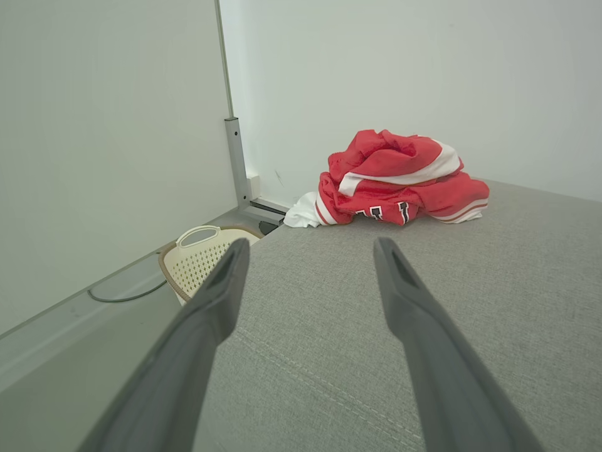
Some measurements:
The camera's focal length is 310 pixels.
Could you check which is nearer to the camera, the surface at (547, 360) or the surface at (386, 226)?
the surface at (547, 360)
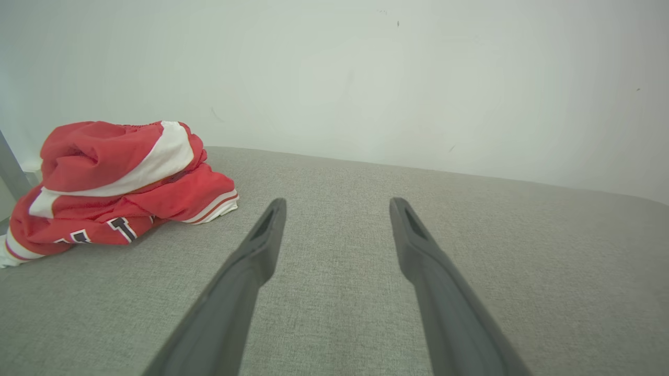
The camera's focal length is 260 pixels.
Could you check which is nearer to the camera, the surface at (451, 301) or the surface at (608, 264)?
the surface at (451, 301)
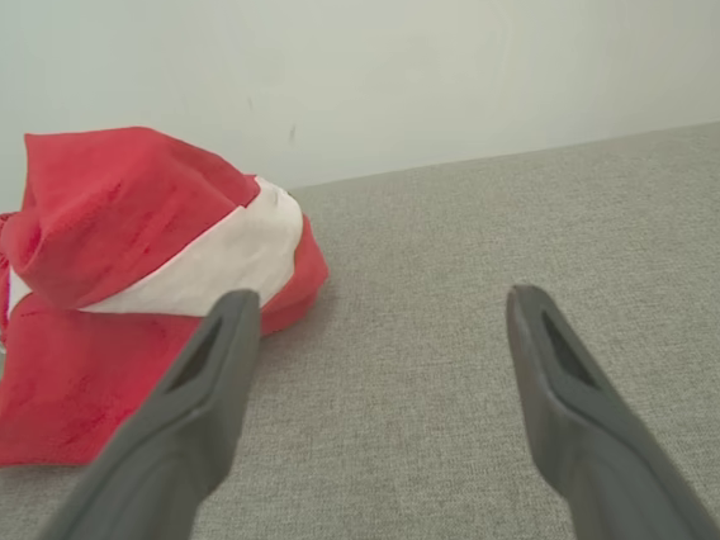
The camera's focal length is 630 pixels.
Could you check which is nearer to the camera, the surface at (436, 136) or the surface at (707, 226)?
the surface at (707, 226)
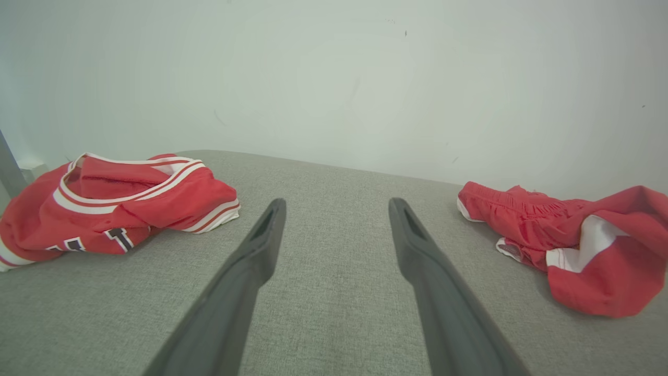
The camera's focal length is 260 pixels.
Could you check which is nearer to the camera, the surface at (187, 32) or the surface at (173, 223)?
the surface at (173, 223)
